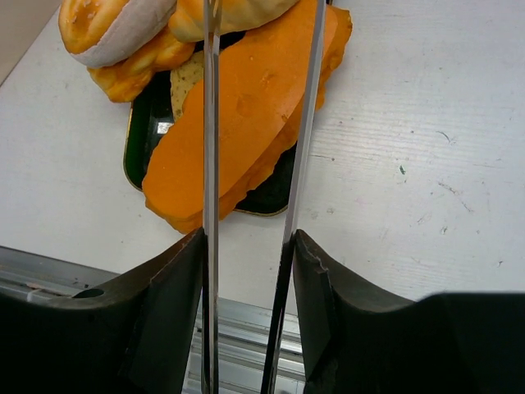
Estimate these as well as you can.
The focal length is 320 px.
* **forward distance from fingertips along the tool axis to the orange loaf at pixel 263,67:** 158 mm.
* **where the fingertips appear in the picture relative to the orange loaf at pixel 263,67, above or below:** Below.
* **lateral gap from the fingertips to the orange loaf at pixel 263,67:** Right: 6 mm.
